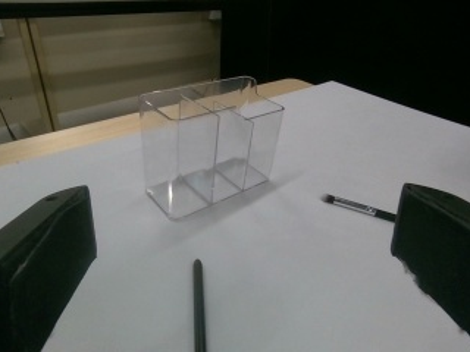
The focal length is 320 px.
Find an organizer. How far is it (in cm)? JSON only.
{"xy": [210, 123], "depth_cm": 25.5}
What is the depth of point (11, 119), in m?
1.308
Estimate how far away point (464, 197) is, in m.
0.351
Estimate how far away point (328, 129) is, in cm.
47.5
